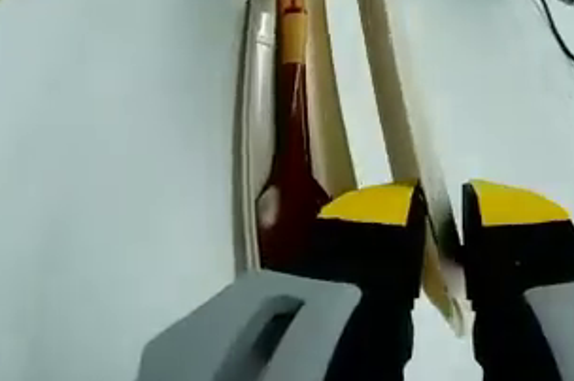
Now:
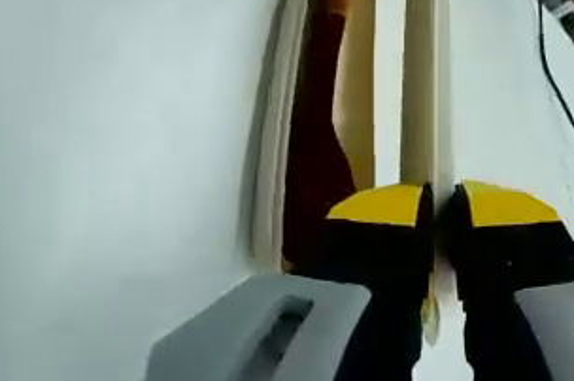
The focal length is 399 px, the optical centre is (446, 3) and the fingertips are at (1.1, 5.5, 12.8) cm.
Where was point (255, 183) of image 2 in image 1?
[242, 230]
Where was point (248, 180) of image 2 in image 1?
[237, 230]
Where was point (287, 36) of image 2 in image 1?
[248, 98]
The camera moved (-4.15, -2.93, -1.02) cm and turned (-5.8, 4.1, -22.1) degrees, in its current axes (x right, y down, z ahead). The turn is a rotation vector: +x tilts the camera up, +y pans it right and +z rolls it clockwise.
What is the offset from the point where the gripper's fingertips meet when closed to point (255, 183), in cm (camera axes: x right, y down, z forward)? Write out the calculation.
Match in image 1: (242, 230)
Lens distortion: too large to triangulate
Depth ≈ 13.9 cm
Right of the camera ≈ -7.8 cm
Down from the camera ≈ 7.5 cm
From the fingertips = (right, down, depth) - fingertips = (-7.8, 7.5, 13.9) - (1.1, 5.5, 12.8) = (-8.9, 2.0, 1.1) cm
Would the fingertips close on that exact spot? no
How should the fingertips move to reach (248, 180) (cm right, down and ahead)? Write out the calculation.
Match in image 1: (237, 230)
Lens distortion: too large to triangulate
Depth ≈ 13.7 cm
Right of the camera ≈ -8.1 cm
Down from the camera ≈ 7.2 cm
From the fingertips = (right, down, depth) - fingertips = (-8.1, 7.2, 13.7) - (1.1, 5.5, 12.8) = (-9.2, 1.7, 0.9) cm
Would the fingertips close on that exact spot? no
